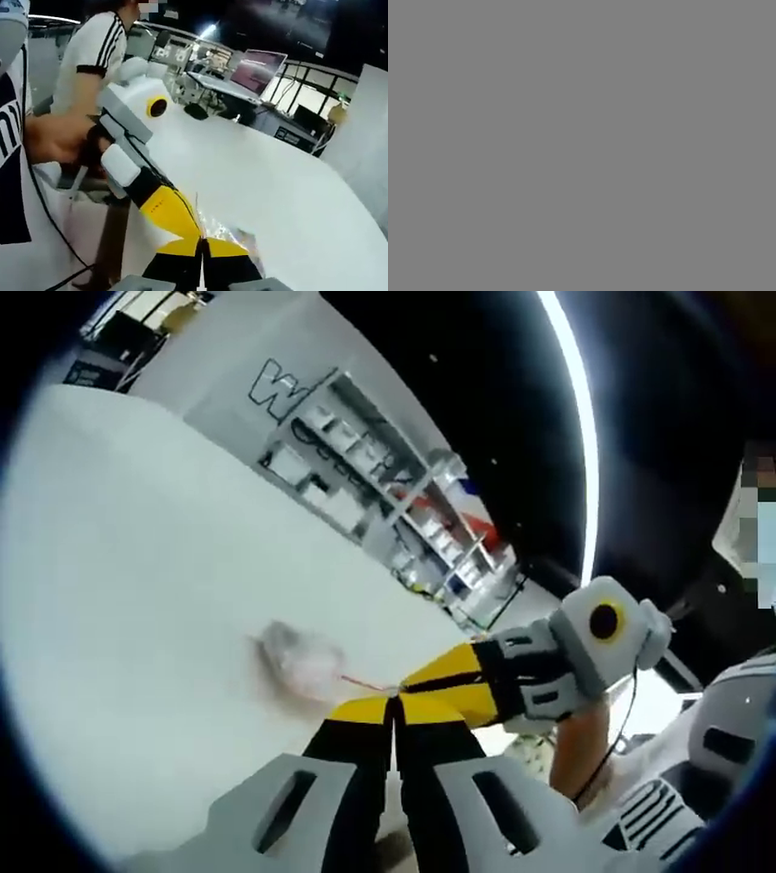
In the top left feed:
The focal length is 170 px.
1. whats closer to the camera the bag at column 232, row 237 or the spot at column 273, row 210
That's the bag at column 232, row 237.
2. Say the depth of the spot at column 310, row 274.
About 14.5 centimeters.
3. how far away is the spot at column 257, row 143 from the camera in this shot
About 57.7 centimeters.
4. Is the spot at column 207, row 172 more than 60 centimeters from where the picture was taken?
no
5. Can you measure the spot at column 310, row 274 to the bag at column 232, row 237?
My estimate is 15.7 centimeters.
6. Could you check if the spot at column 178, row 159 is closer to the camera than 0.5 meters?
yes
